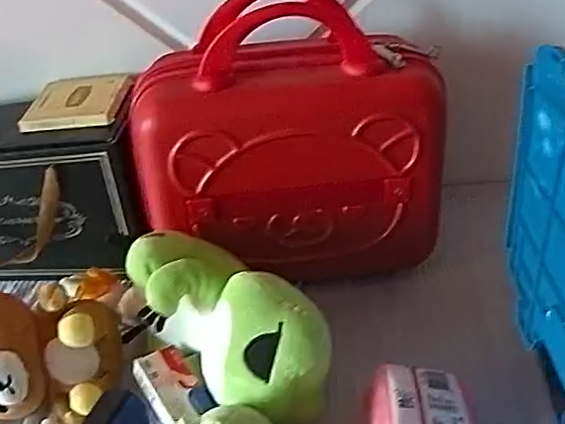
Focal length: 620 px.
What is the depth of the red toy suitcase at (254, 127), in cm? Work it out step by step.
Physical span ≈ 28.6 cm
Edge pixels: (130, 119), (443, 140)
Span in pixels = √((443 − 130)² + (140 − 119)²) = 314 px
Depth = focal length × physical span ÷ span in pixels = 620 × 28.6 ÷ 314 = 56.5 cm
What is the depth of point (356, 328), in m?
0.616
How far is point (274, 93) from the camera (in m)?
0.524
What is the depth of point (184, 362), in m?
0.507
